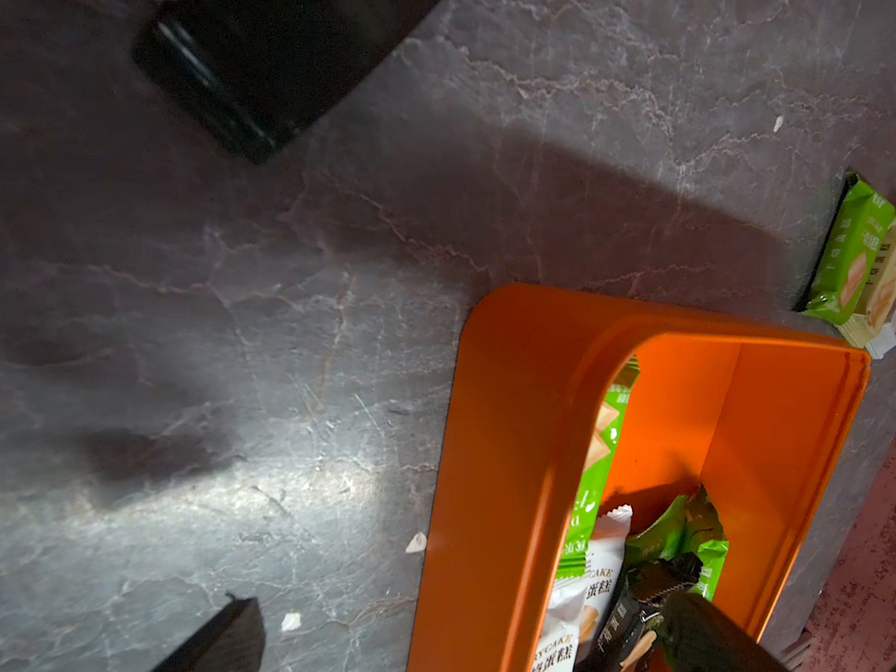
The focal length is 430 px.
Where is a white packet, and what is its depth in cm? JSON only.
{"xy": [606, 546], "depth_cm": 20.5}
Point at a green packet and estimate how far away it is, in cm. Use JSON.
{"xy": [864, 216], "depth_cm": 24.5}
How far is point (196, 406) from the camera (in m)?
0.11
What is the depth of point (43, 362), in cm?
9.3
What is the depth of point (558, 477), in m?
0.11
